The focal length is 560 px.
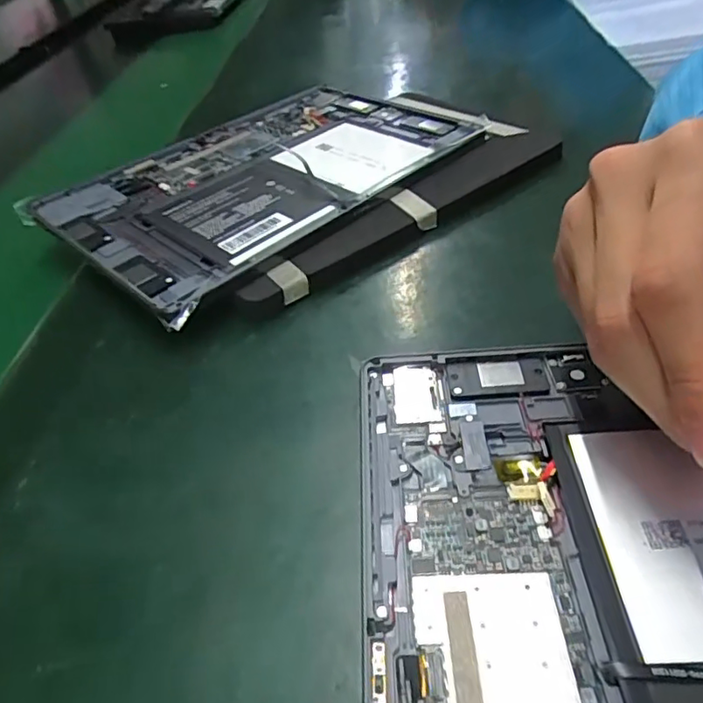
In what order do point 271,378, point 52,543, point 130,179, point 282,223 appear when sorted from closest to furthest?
point 52,543 → point 271,378 → point 282,223 → point 130,179

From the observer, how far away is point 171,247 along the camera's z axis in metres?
0.31

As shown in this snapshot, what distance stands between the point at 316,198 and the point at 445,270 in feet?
0.30

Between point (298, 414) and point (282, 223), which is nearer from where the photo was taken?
point (298, 414)

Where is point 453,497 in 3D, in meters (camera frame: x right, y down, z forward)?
(0.033, 0.047, 0.183)

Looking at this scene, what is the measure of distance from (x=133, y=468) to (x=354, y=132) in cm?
28.0

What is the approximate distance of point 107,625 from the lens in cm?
17.6

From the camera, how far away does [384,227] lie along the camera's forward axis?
317 mm

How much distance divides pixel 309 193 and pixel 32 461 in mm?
208

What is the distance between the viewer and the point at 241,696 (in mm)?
158

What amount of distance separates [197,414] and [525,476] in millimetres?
137

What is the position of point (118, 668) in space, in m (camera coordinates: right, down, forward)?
(-0.068, 0.093, 0.165)

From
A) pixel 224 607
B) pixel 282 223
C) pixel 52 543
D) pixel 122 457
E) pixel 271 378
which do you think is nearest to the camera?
pixel 224 607

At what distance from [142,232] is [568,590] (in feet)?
0.92

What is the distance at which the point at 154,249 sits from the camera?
0.31m

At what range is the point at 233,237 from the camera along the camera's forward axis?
31.0 cm

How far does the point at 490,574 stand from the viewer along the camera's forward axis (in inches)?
6.36

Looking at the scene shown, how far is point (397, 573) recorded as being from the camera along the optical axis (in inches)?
6.52

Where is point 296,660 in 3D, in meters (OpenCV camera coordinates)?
(-0.016, 0.090, 0.165)

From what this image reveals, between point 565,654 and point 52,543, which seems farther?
point 52,543

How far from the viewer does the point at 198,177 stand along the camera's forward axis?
0.37 m

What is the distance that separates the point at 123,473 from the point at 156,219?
0.549ft
